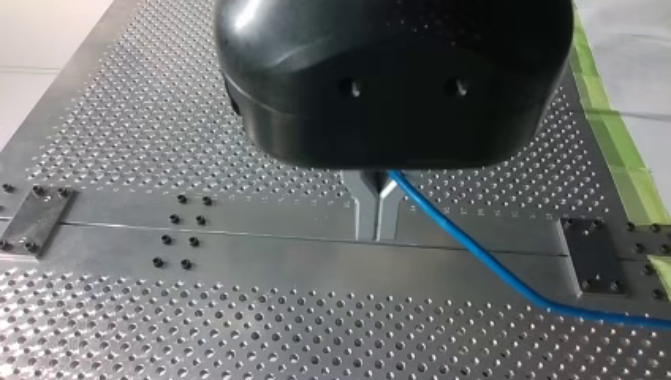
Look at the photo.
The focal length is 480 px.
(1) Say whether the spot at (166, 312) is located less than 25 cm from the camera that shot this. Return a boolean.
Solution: false
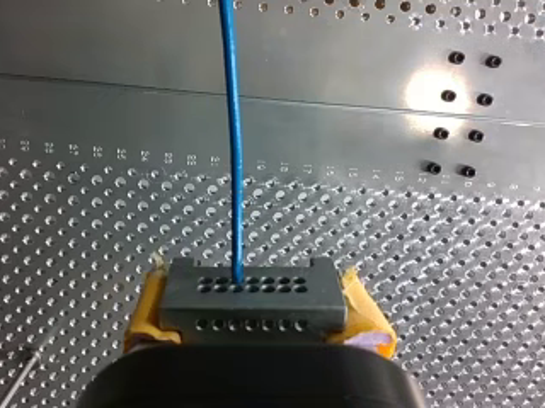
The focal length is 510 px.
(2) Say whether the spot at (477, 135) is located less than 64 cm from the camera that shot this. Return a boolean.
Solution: true
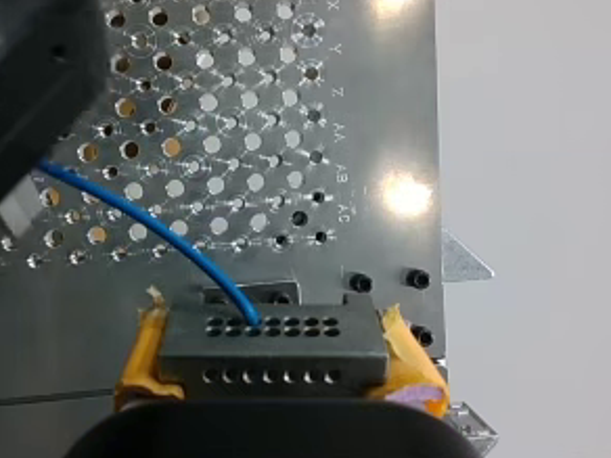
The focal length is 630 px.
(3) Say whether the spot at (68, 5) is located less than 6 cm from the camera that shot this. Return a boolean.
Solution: false
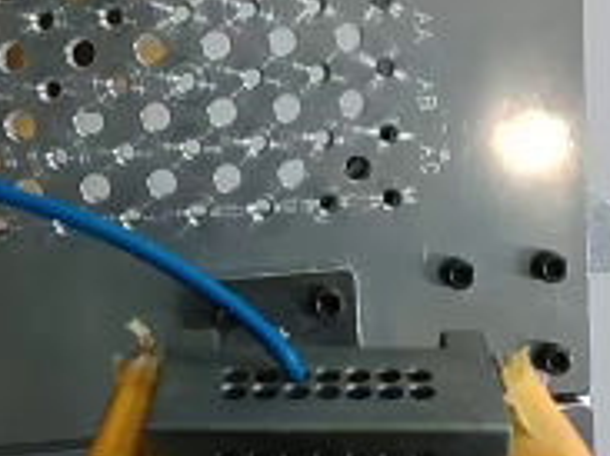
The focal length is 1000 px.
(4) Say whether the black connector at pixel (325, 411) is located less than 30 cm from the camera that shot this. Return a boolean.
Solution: true
